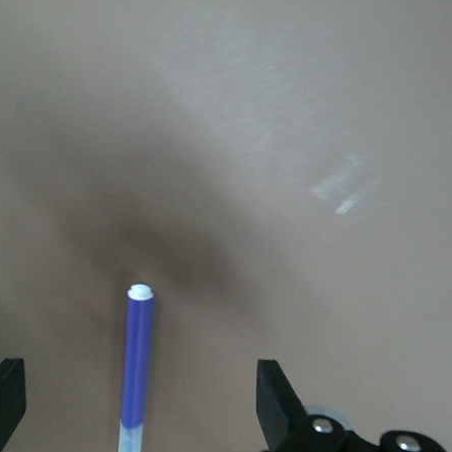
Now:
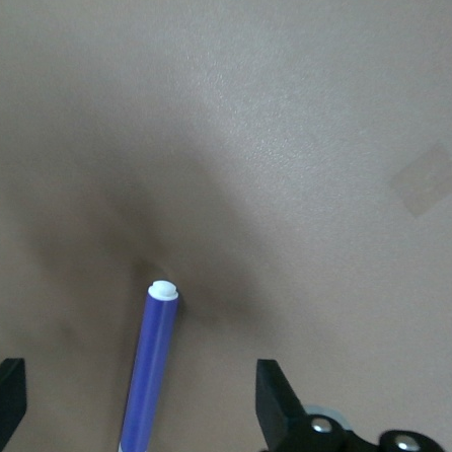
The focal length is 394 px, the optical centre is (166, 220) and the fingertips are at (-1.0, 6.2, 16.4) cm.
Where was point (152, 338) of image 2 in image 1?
[135, 334]
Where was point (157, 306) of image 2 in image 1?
[136, 305]
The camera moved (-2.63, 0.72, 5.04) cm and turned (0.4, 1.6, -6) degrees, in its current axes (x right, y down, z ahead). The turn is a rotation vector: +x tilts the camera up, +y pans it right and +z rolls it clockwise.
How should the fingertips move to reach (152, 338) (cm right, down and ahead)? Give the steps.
Match in image 1: (135, 334)
Lens distortion: small
Corrected for the turn = (135, 334) rotated by (-0.4, -1.6, 6) degrees = (112, 333)
Parallax in x = 112 − 152 = -40 px
Pixels from centre = 112 − 166 = -54 px
Depth = (focal length × move right − pixels from centre × move ahead) ÷ parallax = (394 × (-2.63) − (-54) × 5.04) ÷ (-40) = (-1036.22 − (-272.16)) ÷ (-40) = -764.06 ÷ (-40) = 19.1 cm
Right of the camera = (x − centre x) × depth ÷ focal length = (152 − 166) × 19.1 ÷ 394 = -0.7 cm
Down from the camera = (y − centre y) × depth ÷ focal length = (338 − 220) × 19.1 ÷ 394 = 5.7 cm
Offset = (right, down, depth) − fingertips = (-0.7, 5.7, 19.1) − (-1.0, 6.2, 16.4) = (0.3, -0.5, 2.7) cm
Would the fingertips close on that exact spot? no
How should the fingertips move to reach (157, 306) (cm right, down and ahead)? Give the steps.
Match in image 1: (136, 305)
Lens distortion: small
Corrected for the turn = (136, 305) rotated by (-0.4, -1.6, 6) degrees = (116, 304)
Parallax in x = 116 − 157 = -41 px
Pixels from centre = 116 − 166 = -50 px
Depth = (focal length × move right − pixels from centre × move ahead) ÷ parallax = (394 × (-2.63) − (-50) × 5.04) ÷ (-41) = (-1036.22 − (-252)) ÷ (-41) = -784.22 ÷ (-41) = 19.1 cm
Right of the camera = (x − centre x) × depth ÷ focal length = (157 − 166) × 19.1 ÷ 394 = -0.4 cm
Down from the camera = (y − centre y) × depth ÷ focal length = (306 − 220) × 19.1 ÷ 394 = 4.2 cm
Offset = (right, down, depth) − fingertips = (-0.4, 4.2, 19.1) − (-1.0, 6.2, 16.4) = (0.6, -2.0, 2.7) cm
Would the fingertips close on that exact spot? no
